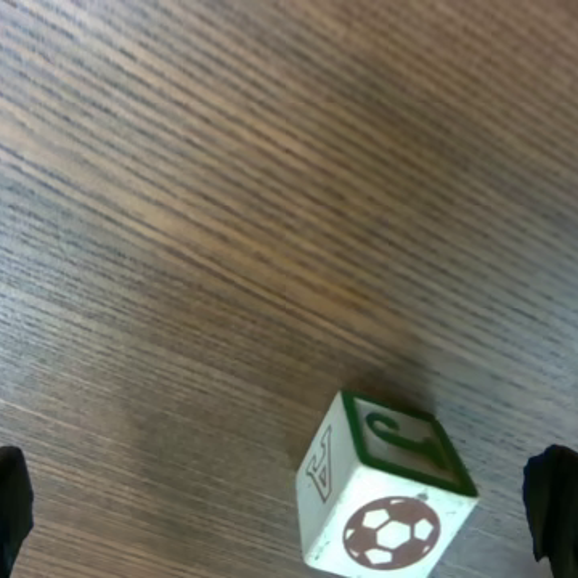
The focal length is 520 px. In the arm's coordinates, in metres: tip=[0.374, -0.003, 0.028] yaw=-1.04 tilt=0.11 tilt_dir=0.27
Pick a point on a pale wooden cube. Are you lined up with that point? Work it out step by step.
Pale wooden cube: pixel (387, 496)
Where the gripper would land: (279, 369)
Offset right in the image ≈ 0.022 m
Offset up in the image ≈ -0.013 m
Image right, in the arm's axes = (cos(yaw), sin(yaw)) = (cos(-1.04), sin(-1.04)) = (0.506, -0.862)
Image up, in the arm's axes = (-sin(yaw), cos(yaw)) = (0.862, 0.506)
Move = offset right * image right + offset up * image up = 0.022 * (0.506, -0.862) + (-0.013) * (0.862, 0.506) = (0.000, -0.026) m
Goal = tip + move = (0.374, -0.003) + (0.000, -0.026) = (0.374, -0.029) m
Length of the move = sqrt(0.000^2 + (-0.026)^2) = 0.026 m
Lined up (within 0.02 m)? 0.026 >= 0.02, so no
